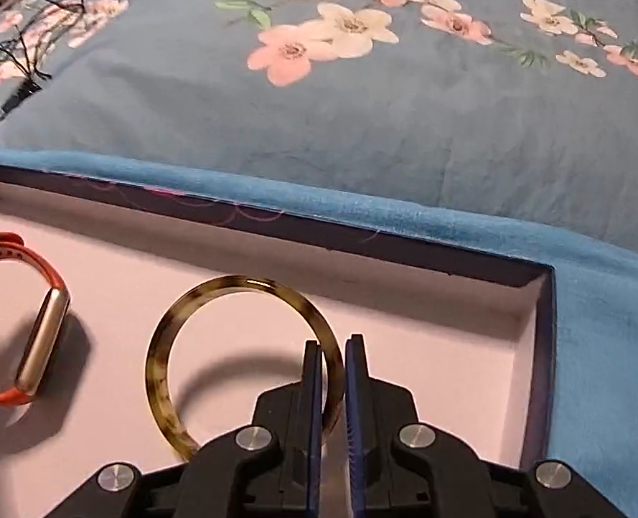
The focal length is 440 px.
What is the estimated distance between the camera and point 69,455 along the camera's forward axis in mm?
133

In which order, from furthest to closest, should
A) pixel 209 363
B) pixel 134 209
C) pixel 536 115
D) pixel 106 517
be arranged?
pixel 536 115
pixel 134 209
pixel 209 363
pixel 106 517

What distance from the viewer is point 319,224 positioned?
150 mm

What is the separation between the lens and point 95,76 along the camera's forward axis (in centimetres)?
39.7

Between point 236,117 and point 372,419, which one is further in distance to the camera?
point 236,117

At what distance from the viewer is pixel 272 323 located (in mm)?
157

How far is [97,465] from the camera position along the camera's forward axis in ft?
0.429

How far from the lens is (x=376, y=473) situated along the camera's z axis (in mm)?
74

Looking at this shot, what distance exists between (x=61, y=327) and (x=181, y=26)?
1.208 ft

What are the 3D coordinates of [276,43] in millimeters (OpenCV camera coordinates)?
(-40, -199, 373)

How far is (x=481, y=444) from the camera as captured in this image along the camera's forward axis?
125 mm

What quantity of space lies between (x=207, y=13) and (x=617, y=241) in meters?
0.441

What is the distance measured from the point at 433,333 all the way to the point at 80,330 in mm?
140

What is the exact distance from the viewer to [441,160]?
301 mm

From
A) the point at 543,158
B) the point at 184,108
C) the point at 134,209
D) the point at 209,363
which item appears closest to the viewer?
the point at 209,363

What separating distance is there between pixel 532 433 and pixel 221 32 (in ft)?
1.386

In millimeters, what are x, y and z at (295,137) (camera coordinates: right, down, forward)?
(-18, -93, 328)

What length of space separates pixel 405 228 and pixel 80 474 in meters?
0.146

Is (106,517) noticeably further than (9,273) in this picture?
No

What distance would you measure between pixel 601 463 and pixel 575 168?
23.8 cm

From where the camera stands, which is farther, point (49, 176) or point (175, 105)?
point (175, 105)

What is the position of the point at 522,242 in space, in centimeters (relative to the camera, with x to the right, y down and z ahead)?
(7.3, -0.5, 14.6)

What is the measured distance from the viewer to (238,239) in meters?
0.164
